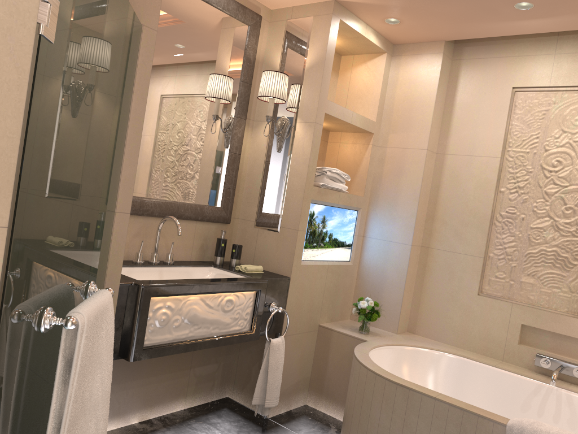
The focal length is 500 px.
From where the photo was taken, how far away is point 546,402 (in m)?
2.72

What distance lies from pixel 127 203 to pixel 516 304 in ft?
7.90

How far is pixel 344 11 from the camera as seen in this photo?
9.86 feet

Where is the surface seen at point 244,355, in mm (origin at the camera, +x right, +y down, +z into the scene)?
(-282, 871, 3145)

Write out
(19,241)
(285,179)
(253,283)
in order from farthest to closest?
(285,179), (253,283), (19,241)

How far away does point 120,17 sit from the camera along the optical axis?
2.50 m

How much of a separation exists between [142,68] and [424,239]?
2.33m

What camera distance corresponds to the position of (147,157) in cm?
264

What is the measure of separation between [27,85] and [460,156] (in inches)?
114

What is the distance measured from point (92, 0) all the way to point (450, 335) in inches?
113

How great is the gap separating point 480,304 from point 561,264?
0.53 m

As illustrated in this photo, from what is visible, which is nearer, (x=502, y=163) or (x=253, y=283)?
(x=253, y=283)

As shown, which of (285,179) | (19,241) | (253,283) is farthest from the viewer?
(285,179)

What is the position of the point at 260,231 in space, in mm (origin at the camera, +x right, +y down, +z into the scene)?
(-179, 94, 3139)

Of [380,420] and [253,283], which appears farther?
[253,283]

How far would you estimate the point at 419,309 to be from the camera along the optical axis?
3.41 meters

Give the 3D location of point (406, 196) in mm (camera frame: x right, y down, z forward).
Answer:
(788, -135, 3367)

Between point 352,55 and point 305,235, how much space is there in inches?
57.9

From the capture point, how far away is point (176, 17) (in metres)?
2.66

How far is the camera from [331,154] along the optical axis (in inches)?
145

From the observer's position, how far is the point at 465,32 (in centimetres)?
309

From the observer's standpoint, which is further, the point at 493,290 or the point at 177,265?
the point at 493,290

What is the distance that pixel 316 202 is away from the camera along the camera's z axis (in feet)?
10.1
